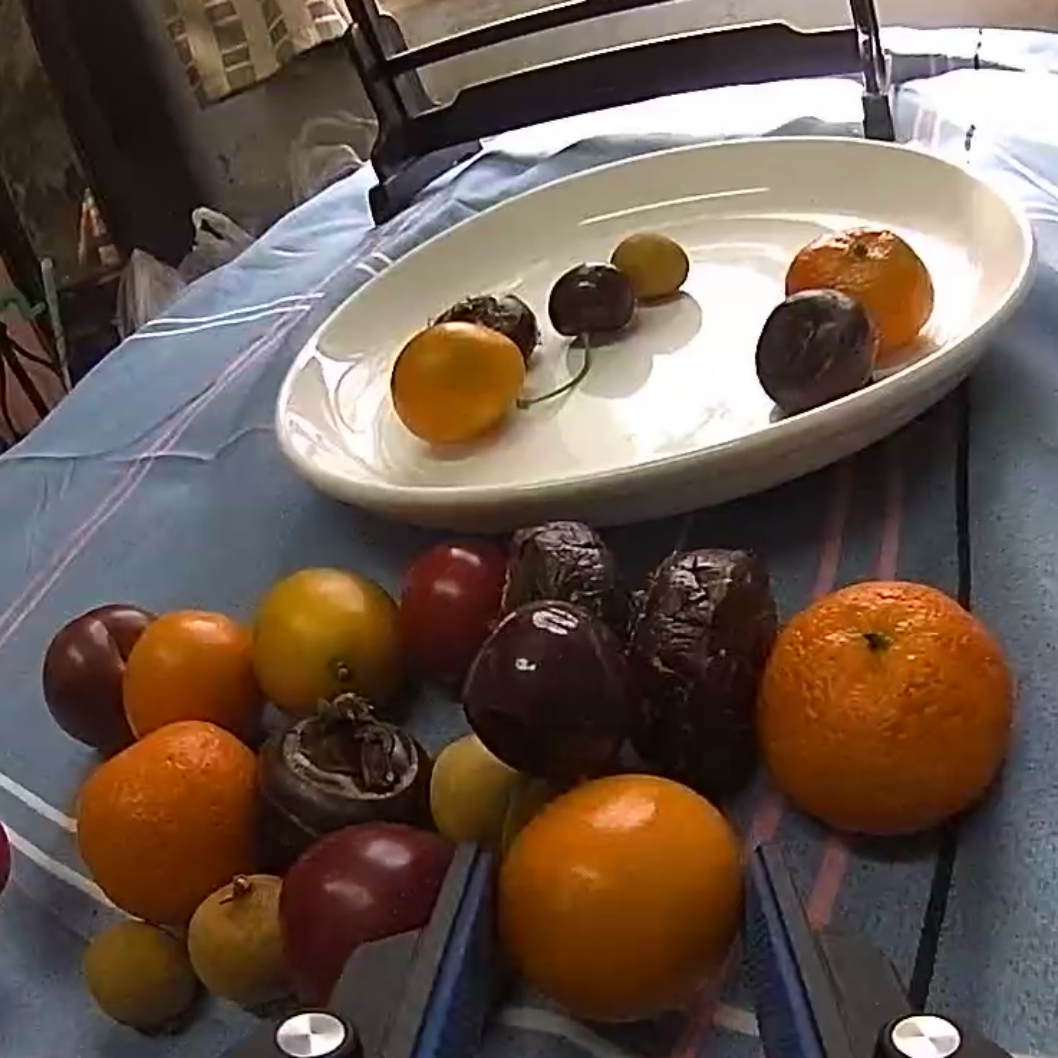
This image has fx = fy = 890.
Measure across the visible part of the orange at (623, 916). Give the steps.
Real size ≈ 3.6 cm
Endpoints: (623, 775), (623, 1022)
Size in the image = 1022 - 775 = 247 px
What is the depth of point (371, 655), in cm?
18.7
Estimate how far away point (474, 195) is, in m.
0.476
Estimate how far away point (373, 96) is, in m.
0.534
